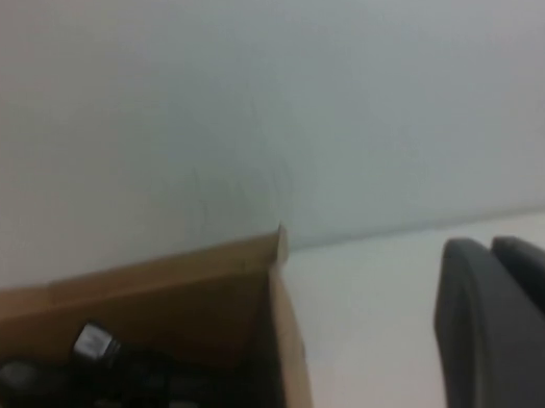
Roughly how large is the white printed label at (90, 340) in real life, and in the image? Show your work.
Actual span ≈ 2.8 cm
Opposite edges: (79, 335), (107, 349)
Span in the image = √((107 - 79)² + (349 - 335)²) = 31 px
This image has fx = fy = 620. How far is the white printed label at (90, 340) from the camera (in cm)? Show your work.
Distance = focal length · actual span / span in the image = 620 · 2.8 / 31 = 56.0 cm
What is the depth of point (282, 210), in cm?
84.0
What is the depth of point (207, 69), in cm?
74.7
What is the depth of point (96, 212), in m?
0.852
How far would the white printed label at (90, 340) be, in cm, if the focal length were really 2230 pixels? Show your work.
Distance = focal length · actual span / span in the image = 2230 · 2.8 / 31 = 201.4 cm
